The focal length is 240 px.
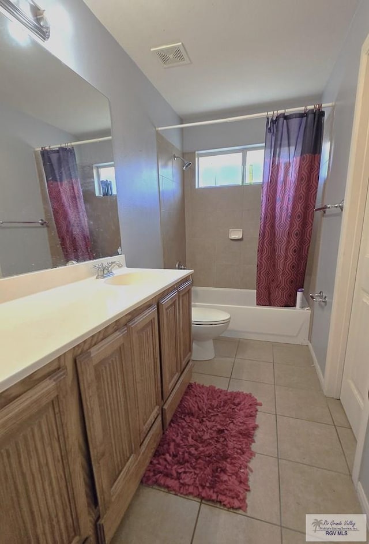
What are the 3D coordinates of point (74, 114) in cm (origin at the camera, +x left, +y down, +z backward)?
(62, -88, -132)

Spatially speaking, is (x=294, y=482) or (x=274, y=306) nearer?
(x=294, y=482)

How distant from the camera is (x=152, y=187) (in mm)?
2156

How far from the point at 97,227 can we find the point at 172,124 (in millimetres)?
1709

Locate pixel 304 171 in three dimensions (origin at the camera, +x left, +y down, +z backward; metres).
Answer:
(-1.11, -0.94, -2.18)

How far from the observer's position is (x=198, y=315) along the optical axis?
2.13 meters

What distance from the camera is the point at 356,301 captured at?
4.54 feet

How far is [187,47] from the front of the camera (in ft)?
5.42

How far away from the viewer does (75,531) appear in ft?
2.28

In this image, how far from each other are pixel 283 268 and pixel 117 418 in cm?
203

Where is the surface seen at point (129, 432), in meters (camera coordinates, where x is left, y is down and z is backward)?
(0.22, 0.64, -0.94)

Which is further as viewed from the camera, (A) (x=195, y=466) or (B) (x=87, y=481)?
(A) (x=195, y=466)

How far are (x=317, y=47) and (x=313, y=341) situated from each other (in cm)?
225

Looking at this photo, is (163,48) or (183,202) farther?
(183,202)

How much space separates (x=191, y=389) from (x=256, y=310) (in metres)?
1.03

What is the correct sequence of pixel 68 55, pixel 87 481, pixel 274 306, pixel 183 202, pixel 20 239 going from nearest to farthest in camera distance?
pixel 87 481 → pixel 20 239 → pixel 68 55 → pixel 274 306 → pixel 183 202

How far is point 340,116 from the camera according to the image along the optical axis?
163 cm

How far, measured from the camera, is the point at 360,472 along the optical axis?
1.02m

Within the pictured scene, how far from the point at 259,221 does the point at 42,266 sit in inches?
93.2

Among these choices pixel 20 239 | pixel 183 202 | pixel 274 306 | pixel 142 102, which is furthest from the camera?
pixel 183 202

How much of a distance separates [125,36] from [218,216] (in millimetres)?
1845

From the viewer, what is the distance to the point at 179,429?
1.37m

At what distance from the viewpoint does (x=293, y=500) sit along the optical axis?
40.3 inches
